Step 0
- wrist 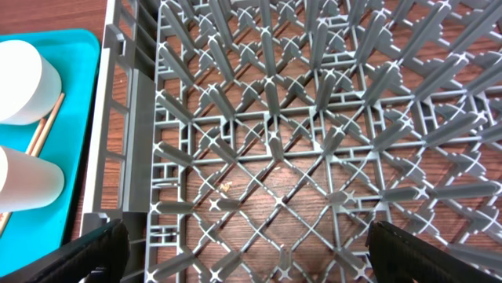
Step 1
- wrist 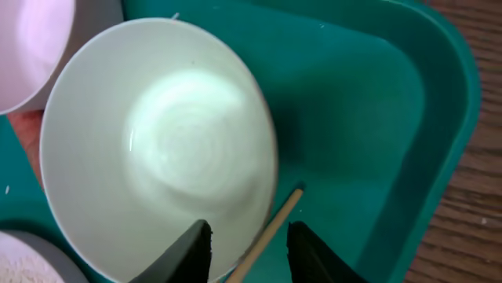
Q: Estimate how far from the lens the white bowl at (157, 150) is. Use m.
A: 0.14 metres.
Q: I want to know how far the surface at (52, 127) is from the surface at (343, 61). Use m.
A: 0.14 metres.
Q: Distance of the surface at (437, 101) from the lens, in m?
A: 0.12 metres.
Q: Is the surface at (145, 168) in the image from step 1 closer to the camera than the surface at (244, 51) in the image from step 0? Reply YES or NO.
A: YES.
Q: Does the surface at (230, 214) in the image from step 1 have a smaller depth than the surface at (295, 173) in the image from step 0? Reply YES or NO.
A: YES.
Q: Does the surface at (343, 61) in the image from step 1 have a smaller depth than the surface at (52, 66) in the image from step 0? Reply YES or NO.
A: YES.
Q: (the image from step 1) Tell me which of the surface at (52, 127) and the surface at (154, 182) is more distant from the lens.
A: The surface at (154, 182).
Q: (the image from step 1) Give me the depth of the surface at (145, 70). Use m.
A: 0.12 metres.
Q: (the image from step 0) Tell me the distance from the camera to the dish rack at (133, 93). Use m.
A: 0.29 metres.
